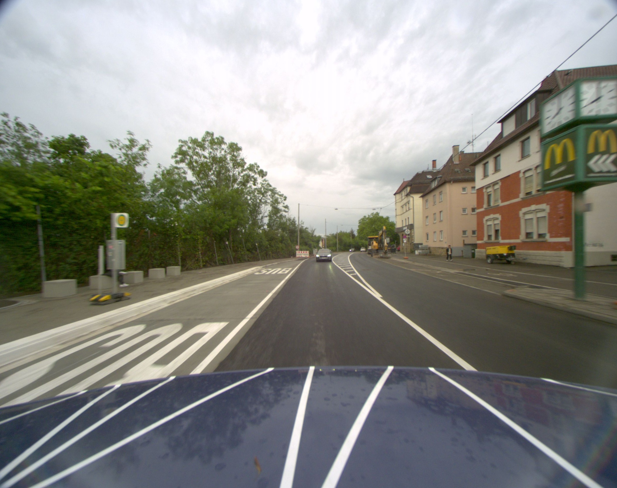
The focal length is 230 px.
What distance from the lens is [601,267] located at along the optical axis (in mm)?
13341

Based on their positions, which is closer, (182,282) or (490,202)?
(182,282)

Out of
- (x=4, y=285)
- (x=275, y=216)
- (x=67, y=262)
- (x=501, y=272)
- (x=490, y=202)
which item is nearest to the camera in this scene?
(x=4, y=285)

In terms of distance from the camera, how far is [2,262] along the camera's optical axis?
24.5ft

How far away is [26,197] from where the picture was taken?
8068 mm

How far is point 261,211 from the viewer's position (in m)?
38.7

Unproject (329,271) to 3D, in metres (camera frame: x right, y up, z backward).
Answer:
(1.42, -1.87, -15.41)

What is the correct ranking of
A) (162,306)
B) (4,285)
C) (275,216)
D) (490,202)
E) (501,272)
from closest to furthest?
(162,306)
(4,285)
(501,272)
(490,202)
(275,216)

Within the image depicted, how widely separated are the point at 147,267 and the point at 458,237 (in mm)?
33595

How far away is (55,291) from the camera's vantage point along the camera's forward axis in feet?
23.8

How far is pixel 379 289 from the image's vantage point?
887 cm

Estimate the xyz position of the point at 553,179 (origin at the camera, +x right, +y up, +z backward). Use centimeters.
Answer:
(631, 164, -591)

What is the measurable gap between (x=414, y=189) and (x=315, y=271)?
4046cm

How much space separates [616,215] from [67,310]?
2588 cm

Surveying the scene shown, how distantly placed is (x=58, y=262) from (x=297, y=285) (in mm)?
9291

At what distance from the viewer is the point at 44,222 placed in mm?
8992

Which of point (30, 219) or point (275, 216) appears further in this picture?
point (275, 216)

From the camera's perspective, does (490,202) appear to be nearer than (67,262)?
No

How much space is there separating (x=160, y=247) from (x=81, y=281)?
461 cm

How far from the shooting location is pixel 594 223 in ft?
44.8

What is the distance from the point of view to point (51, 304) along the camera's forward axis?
7077mm

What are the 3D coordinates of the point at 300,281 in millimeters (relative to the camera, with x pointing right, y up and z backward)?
(-374, -1899, -11584)

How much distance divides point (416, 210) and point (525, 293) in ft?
146
